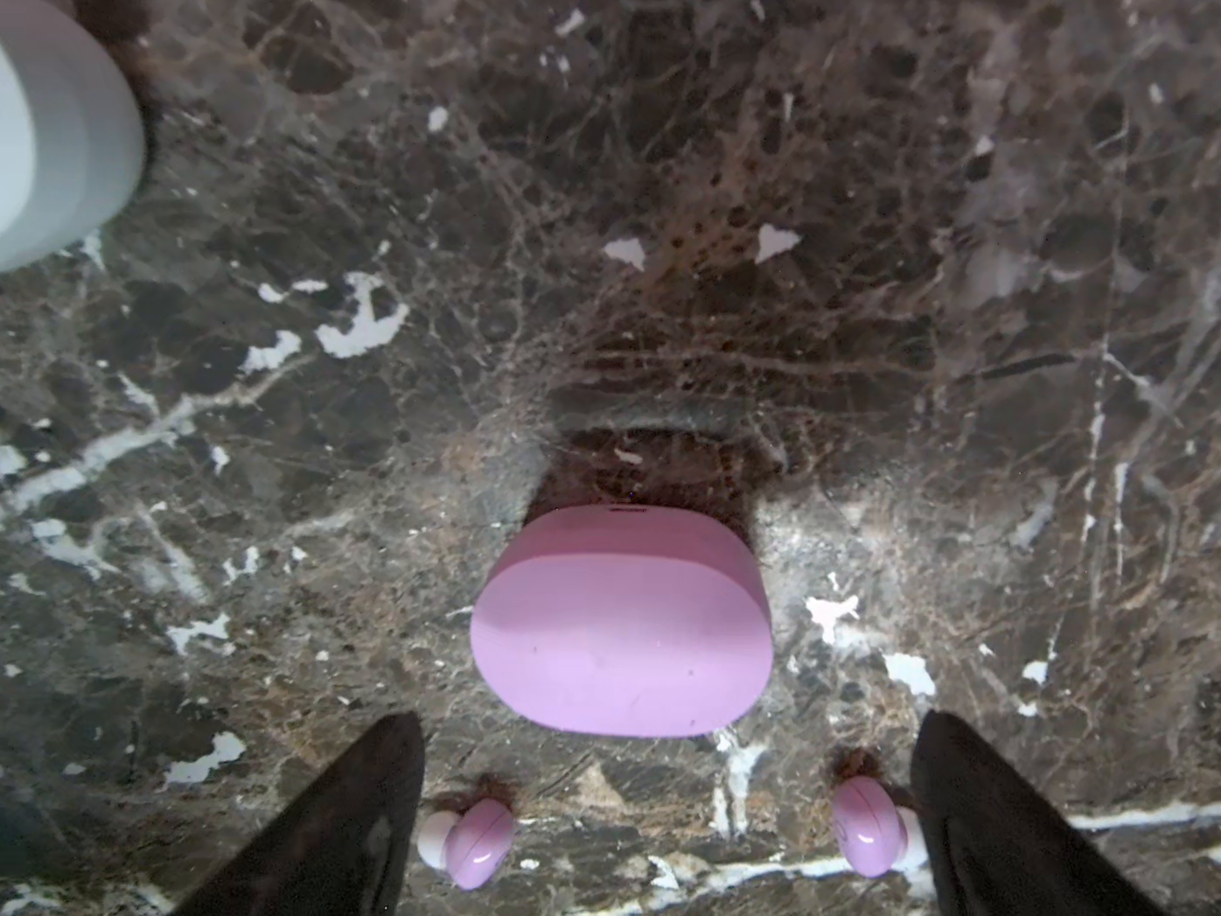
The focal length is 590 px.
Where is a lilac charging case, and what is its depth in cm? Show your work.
Location: (620, 615)
Opposite edges: (471, 621), (770, 621)
Span in pixels = 770 - 471 = 299 px
True span ≈ 5.7 cm
Depth = focal length × true span / span in pixels = 590 × 5.7 / 299 = 11.2 cm
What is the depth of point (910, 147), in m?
0.104
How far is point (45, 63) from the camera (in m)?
0.093
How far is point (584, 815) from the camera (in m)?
0.163
